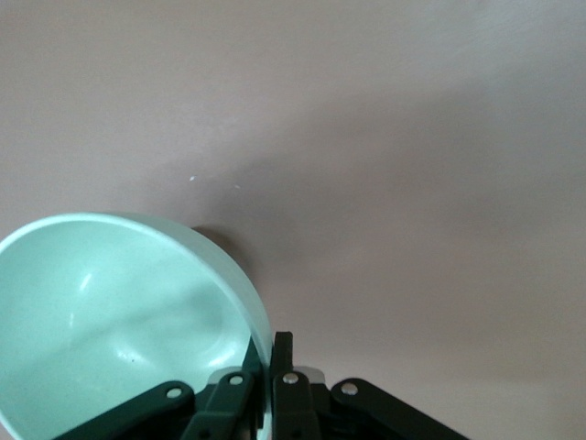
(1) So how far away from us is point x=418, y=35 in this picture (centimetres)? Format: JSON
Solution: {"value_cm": 28.3}
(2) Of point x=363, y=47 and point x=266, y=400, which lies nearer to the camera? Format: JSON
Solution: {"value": "point x=266, y=400"}
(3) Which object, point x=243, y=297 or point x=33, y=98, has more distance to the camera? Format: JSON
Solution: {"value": "point x=33, y=98"}
